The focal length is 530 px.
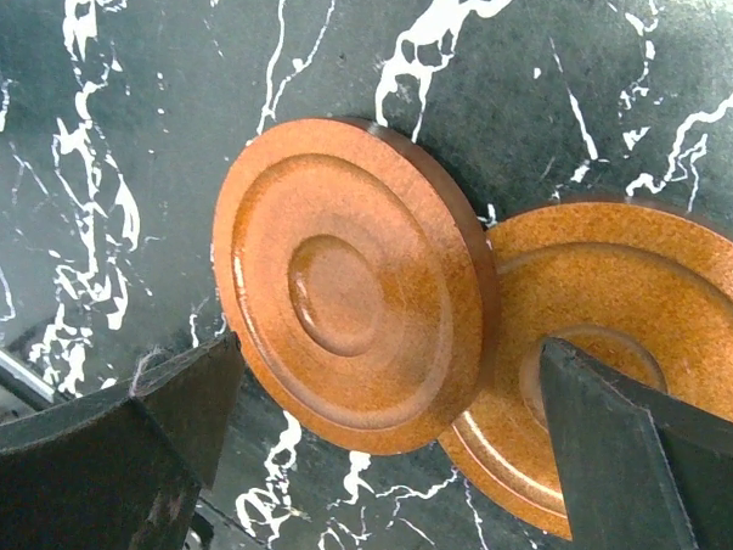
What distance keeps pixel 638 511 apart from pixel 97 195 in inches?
9.29

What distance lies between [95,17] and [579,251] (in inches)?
7.57

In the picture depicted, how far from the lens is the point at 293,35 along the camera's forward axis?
166mm

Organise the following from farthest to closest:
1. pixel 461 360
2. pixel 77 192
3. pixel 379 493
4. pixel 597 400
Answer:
1. pixel 77 192
2. pixel 379 493
3. pixel 461 360
4. pixel 597 400

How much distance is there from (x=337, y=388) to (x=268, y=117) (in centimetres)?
9.6

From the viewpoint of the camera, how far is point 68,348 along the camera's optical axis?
295 mm

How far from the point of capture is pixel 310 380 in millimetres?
192

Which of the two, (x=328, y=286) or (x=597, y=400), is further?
(x=328, y=286)

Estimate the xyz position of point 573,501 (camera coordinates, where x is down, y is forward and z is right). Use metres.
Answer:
(0.052, 0.115, 0.047)

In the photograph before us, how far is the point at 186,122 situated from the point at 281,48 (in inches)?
2.02

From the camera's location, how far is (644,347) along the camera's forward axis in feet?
0.43

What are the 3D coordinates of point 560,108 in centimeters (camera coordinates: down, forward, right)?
(-4.3, 13.3, 5.1)

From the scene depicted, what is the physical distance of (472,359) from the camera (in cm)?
15.0

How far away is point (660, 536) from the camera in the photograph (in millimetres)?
74

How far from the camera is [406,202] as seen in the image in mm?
149

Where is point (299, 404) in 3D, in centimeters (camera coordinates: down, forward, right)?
(4.7, 19.5, -2.4)

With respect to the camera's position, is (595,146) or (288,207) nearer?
(595,146)

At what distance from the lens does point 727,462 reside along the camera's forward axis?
0.189 ft

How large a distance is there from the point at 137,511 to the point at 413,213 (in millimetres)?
96

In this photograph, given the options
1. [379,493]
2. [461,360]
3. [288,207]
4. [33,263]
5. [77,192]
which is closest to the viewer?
[461,360]

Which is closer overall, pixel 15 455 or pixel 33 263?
pixel 15 455

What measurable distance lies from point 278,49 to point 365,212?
2.35 inches

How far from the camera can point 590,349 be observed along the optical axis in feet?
0.46
